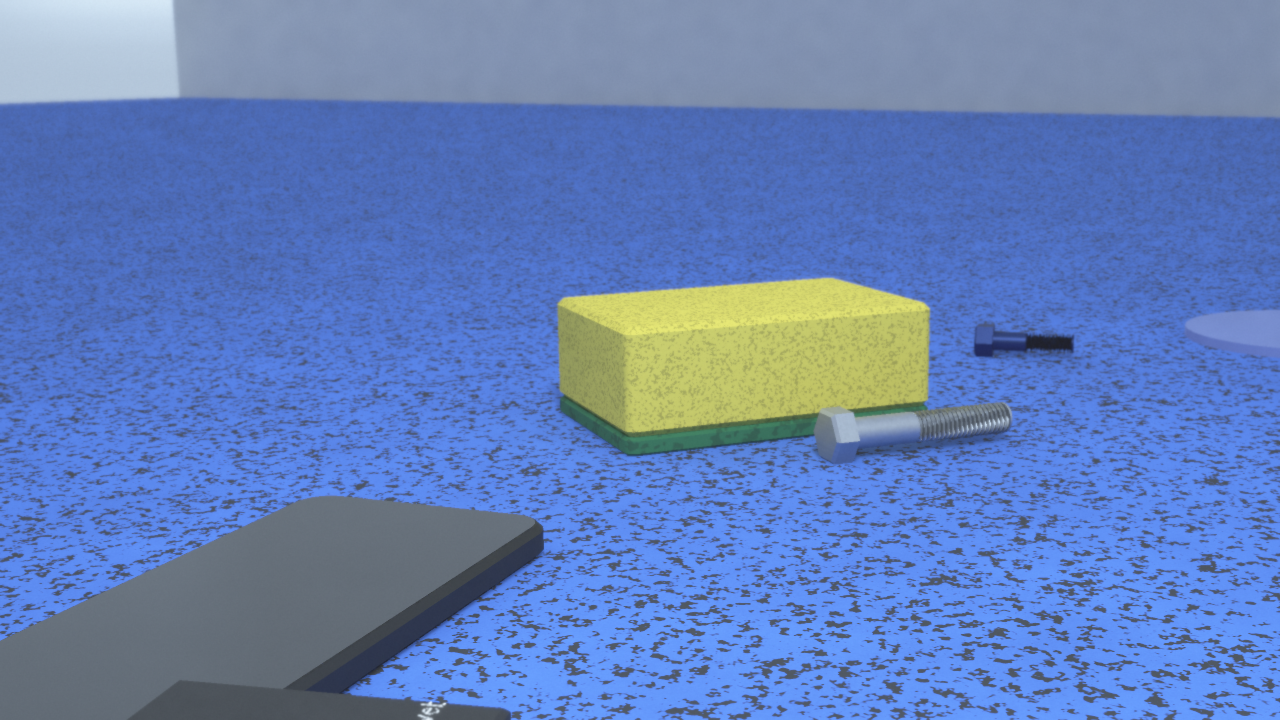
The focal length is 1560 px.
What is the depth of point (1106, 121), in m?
2.517
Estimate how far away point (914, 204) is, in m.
1.245
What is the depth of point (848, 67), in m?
3.179
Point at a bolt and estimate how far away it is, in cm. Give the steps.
Pixel: (1016, 341)
Edges: (974, 341), (1073, 341)
Size in pixels = 1073 - 974 = 99 px
True size ≈ 3.9 cm
Depth = focal length * true size / size in pixels = 1560 * 3.9 / 99 = 61.5 cm
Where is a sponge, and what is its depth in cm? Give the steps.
Pixel: (737, 361)
Edges: (559, 380), (928, 352)
Size in pixels = sqrt((928 - 559)^2 + (380 - 352)^2) = 370 px
True size ≈ 12.5 cm
Depth = focal length * true size / size in pixels = 1560 * 12.5 / 370 = 52.7 cm
